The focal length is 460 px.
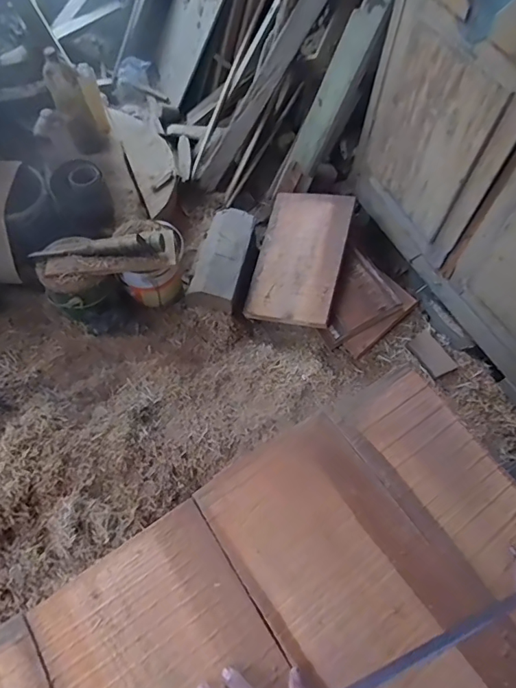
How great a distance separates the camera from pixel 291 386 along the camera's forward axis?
1.195 metres

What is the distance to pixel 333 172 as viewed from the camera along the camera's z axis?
1.493m

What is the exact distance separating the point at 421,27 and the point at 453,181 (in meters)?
0.331

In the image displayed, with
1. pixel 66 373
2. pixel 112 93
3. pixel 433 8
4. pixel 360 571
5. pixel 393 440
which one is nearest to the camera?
pixel 360 571

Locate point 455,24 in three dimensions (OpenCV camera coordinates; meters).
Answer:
(0.395, -0.639, 0.914)

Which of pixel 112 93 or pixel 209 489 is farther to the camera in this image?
pixel 112 93

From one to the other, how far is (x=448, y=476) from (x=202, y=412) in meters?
0.597

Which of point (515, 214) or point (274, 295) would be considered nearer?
point (515, 214)

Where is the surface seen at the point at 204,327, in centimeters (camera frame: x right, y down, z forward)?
(-15.0, -4.7, 127.3)

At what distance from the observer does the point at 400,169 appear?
1187 millimetres

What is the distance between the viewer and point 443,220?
3.744ft

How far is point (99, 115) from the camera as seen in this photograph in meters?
1.427

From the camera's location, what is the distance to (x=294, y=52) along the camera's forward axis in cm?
127.8

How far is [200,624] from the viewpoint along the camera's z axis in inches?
22.59

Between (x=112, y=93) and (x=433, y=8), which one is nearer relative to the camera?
(x=433, y=8)

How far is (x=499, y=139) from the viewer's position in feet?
3.035

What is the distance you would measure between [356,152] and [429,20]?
18.76 inches

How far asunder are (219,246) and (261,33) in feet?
1.979

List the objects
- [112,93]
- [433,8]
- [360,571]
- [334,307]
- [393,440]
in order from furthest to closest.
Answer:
[112,93] > [334,307] > [433,8] > [393,440] > [360,571]

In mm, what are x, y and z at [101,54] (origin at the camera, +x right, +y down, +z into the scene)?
(-654, -1212, 1914)

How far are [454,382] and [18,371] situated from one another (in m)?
1.120

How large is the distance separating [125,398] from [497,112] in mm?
1000

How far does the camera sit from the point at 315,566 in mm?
616
